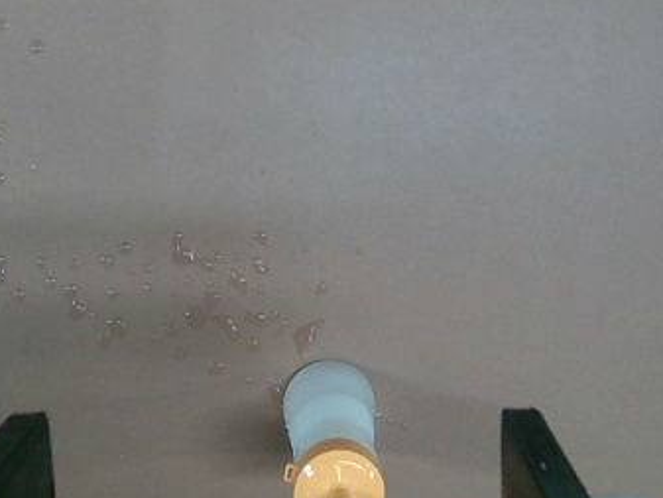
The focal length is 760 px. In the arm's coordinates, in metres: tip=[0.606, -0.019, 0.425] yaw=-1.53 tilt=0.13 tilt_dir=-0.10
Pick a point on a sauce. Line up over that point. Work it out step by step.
Sauce: pixel (333, 445)
Spot straight below the gripper: (300, 225)
Error right in the picture ≈ 0.020 m
Error up in the picture ≈ -0.117 m
Picture right, in the arm's axes = (cos(yaw), sin(yaw)) = (cos(-1.53), sin(-1.53)) = (0.041, -0.999)
Picture up, in the arm's axes = (-sin(yaw), cos(yaw)) = (0.999, 0.041)
Move = error right · picture right + error up · picture up = 0.020 · (0.041, -0.999) + (-0.117) · (0.999, 0.041) = (-0.116, -0.025) m
Target = tip + move = (0.606, -0.019) + (-0.116, -0.025) = (0.490, -0.044) m
Distance to move = √((-0.116)² + (-0.025)²) = 0.119 m
Lined up before the move (within 0.02 m)? 0.119 ≥ 0.02, so no
